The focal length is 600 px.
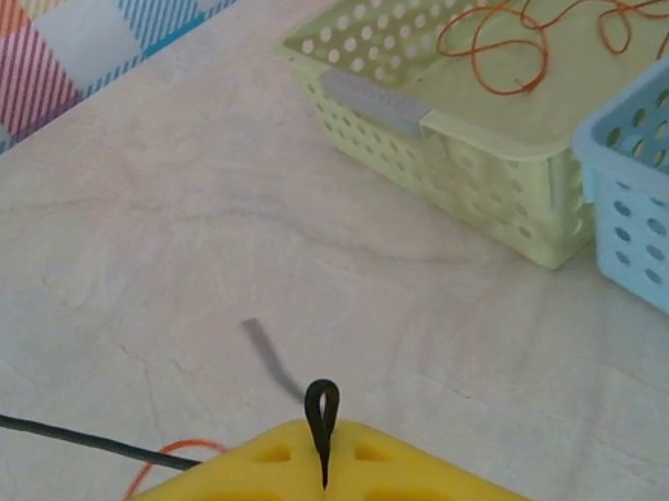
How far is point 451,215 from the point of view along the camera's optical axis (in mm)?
333

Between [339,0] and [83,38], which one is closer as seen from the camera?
[339,0]

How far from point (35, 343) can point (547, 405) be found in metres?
0.30

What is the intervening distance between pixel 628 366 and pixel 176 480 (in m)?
0.23

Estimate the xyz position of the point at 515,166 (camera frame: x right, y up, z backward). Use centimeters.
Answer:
(7.4, 3.4, -24.7)

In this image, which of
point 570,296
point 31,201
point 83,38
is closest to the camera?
point 570,296

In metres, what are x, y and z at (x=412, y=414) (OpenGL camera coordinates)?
(0.034, -0.071, -0.263)

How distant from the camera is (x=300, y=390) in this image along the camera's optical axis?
289 mm

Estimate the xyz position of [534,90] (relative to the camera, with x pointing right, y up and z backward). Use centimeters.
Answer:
(12.8, 10.3, -38.4)

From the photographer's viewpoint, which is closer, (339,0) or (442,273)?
(442,273)

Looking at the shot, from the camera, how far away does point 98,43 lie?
2.110ft

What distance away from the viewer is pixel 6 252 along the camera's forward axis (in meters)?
0.45

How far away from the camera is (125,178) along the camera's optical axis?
0.47 meters

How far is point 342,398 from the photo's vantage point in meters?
0.28

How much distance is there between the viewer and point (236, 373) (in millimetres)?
306

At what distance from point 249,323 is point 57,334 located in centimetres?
13.3

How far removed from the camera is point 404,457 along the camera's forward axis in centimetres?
7.9

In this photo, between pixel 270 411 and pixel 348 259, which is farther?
pixel 348 259

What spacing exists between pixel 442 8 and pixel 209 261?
0.24 m

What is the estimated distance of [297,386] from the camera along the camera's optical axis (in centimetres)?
29.0

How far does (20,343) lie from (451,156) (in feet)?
0.94

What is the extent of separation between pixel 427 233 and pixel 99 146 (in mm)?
330

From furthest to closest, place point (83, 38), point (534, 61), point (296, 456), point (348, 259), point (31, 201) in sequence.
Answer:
1. point (83, 38)
2. point (31, 201)
3. point (534, 61)
4. point (348, 259)
5. point (296, 456)
